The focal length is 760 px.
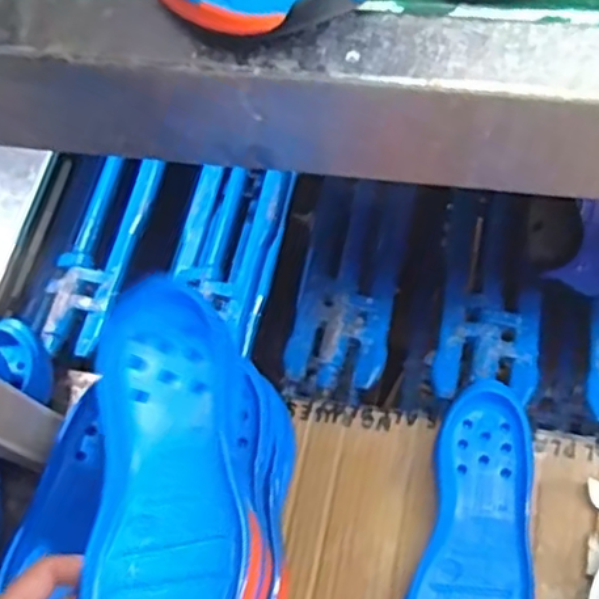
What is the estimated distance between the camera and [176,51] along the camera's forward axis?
0.339 metres

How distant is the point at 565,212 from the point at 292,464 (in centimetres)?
32.3

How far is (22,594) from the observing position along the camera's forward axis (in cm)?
44.1

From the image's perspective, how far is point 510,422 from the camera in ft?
1.920

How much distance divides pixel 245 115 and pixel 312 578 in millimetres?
382

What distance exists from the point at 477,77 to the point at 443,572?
1.269 feet

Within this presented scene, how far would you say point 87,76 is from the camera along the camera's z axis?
0.359 meters

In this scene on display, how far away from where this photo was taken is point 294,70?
0.328 m

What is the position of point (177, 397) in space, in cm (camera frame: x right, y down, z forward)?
(-6.9, 5.8, 46.6)

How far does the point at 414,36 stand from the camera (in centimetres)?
32.1

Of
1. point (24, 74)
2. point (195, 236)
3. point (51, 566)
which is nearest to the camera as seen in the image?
point (24, 74)

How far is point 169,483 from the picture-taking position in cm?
44.9

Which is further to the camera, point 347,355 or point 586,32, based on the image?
point 347,355

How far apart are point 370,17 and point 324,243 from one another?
42.2 cm

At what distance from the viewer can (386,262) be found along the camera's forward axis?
73.5cm

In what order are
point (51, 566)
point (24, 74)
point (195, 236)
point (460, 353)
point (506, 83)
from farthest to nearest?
point (195, 236) > point (460, 353) > point (51, 566) > point (24, 74) > point (506, 83)

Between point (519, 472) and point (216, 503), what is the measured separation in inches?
9.84

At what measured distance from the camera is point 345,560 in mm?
598

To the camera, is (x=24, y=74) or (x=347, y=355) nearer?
(x=24, y=74)

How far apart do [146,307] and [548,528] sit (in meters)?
0.347

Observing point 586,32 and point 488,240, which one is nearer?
point 586,32

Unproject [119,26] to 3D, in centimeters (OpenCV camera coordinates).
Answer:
(-7.6, -12.0, 35.1)

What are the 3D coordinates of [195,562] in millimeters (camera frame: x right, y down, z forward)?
(-54, 144, 431)
